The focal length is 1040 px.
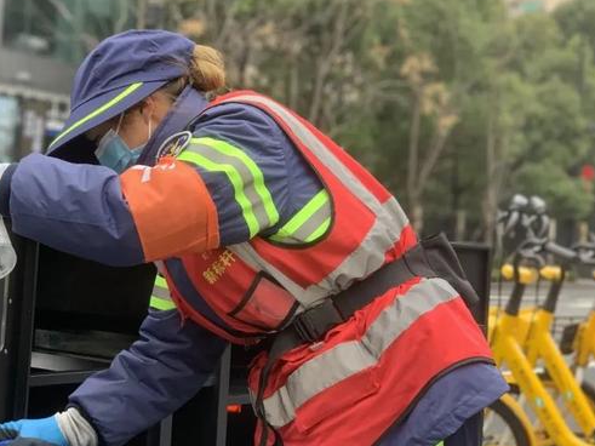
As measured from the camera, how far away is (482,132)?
2820 cm

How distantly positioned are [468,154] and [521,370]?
25.2 metres

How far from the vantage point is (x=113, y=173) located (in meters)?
1.68

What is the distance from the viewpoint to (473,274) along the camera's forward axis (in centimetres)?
311

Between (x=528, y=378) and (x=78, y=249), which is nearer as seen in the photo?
(x=78, y=249)

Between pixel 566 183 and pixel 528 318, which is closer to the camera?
pixel 528 318

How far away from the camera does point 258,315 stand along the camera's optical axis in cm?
187

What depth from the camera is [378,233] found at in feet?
6.07

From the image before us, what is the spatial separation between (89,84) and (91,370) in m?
0.82

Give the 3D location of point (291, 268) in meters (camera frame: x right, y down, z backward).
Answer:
(-0.01, 0.08, -1.81)

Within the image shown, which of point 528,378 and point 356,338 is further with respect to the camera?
point 528,378

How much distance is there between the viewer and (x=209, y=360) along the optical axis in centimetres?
220

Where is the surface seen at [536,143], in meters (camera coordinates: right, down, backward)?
(6.55, -2.18, -28.88)

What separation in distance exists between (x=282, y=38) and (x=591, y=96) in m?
7.88

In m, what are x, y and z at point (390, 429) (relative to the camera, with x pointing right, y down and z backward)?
(0.16, 0.36, -1.82)

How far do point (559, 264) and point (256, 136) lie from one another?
146 inches

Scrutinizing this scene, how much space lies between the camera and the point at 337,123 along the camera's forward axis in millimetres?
26331

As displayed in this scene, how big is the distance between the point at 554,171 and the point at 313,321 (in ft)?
88.9

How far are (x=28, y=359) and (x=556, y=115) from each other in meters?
27.1

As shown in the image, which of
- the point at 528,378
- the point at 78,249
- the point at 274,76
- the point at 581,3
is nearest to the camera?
the point at 78,249

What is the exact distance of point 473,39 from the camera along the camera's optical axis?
26.3 metres

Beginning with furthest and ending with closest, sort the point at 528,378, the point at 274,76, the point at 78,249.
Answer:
the point at 274,76
the point at 528,378
the point at 78,249

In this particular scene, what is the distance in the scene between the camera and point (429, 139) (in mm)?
29061
